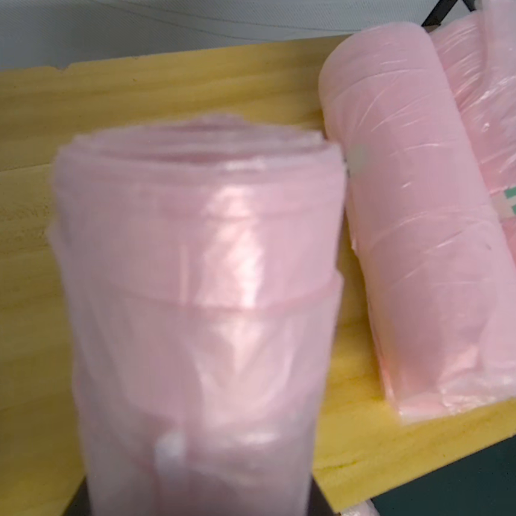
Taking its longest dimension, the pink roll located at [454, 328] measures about 5.4 in.
